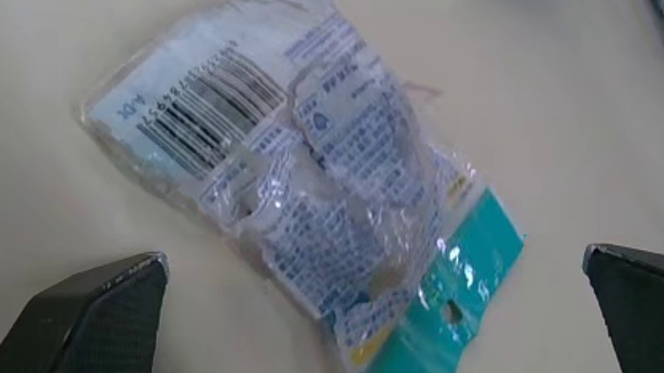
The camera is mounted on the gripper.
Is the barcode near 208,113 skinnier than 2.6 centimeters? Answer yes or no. Yes
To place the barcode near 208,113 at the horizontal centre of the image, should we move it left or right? Right
